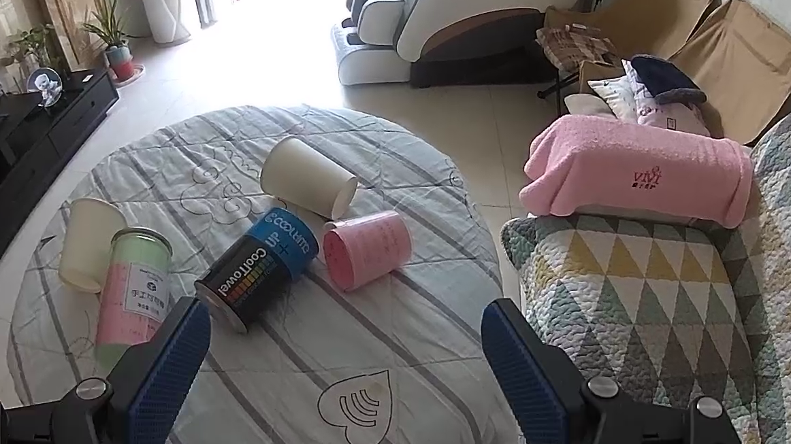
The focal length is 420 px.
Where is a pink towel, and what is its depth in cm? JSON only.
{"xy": [638, 179], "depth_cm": 76.1}
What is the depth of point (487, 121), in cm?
177.3
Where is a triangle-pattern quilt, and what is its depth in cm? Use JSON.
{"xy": [692, 308], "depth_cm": 66.5}
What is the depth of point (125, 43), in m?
2.182
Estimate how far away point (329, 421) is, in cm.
30.4
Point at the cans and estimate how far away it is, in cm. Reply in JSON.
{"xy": [256, 267], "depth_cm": 35.2}
